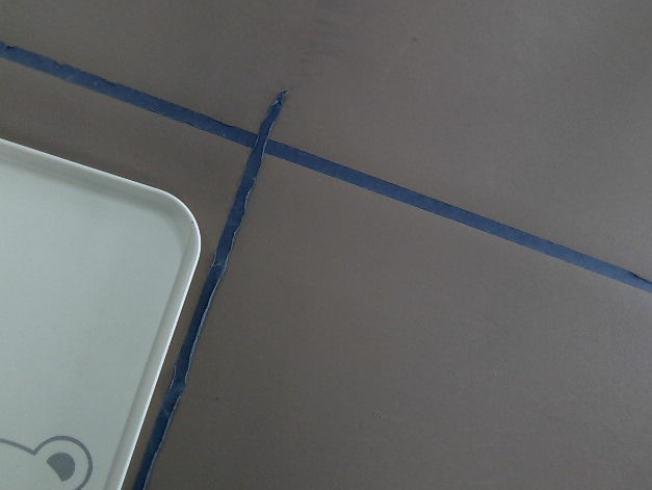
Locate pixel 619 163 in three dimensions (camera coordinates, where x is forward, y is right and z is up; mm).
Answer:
(367, 223, 62)

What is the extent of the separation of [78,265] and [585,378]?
0.35 m

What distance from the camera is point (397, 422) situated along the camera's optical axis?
0.32 meters

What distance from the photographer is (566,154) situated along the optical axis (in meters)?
0.36

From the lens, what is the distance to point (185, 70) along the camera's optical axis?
317 mm

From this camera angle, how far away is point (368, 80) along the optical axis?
338mm

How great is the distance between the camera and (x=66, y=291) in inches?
11.52

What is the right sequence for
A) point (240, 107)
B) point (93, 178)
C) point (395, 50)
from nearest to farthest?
point (93, 178) → point (240, 107) → point (395, 50)

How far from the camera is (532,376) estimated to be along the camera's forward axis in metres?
0.34

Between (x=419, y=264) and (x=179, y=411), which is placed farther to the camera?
(x=419, y=264)

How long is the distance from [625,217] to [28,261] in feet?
1.35

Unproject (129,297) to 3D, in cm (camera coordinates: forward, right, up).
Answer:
(29.8, -12.1, -3.2)

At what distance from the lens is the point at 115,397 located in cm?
29.2

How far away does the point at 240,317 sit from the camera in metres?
0.31

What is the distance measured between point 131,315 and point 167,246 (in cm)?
4.8

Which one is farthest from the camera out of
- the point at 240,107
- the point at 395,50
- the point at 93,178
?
the point at 395,50

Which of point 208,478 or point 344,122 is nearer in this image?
point 208,478

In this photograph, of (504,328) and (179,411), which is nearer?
(179,411)

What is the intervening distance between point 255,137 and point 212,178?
0.129 feet

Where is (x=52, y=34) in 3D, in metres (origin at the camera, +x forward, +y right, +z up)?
(0.305, -0.173, 0.133)

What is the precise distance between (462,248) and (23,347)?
0.942ft

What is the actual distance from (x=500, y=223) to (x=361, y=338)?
13.0 cm

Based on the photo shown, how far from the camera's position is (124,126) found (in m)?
0.31
